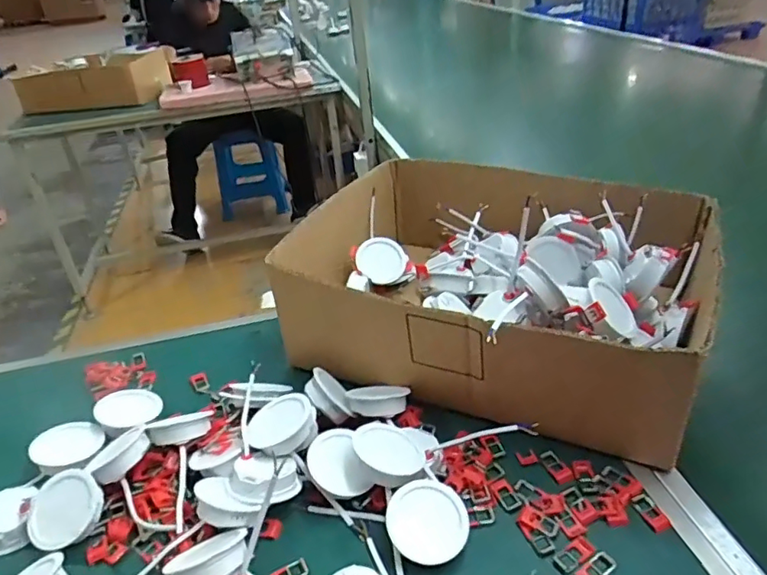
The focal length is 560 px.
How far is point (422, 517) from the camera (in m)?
0.50
